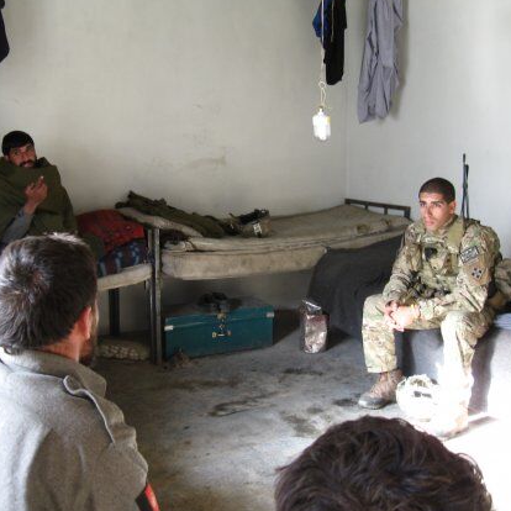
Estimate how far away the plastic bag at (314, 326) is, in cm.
471.5
